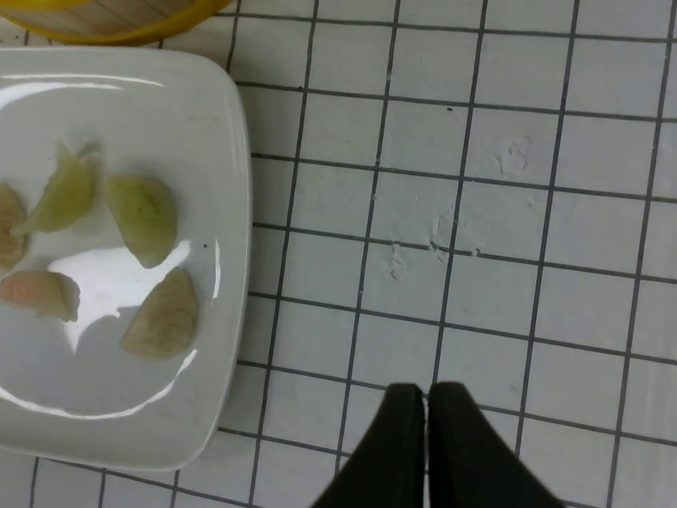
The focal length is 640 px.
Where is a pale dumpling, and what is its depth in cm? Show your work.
Location: (158, 337)
Edges: (145, 359), (191, 281)
Size in the image = sqrt((191 - 145)^2 + (359 - 281)^2) = 91 px
True size: about 4.9 cm
Depth = focal length * true size / size in the image = 640 * 4.9 / 91 = 34.5 cm
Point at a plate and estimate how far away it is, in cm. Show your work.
Location: (48, 394)
Edges: (94, 48), (94, 464)
Size in the image = 464 - 48 = 416 px
True size: about 24.5 cm
Depth = focal length * true size / size in the image = 640 * 24.5 / 416 = 37.7 cm
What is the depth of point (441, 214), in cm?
35.4
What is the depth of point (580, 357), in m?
0.335
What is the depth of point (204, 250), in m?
0.376
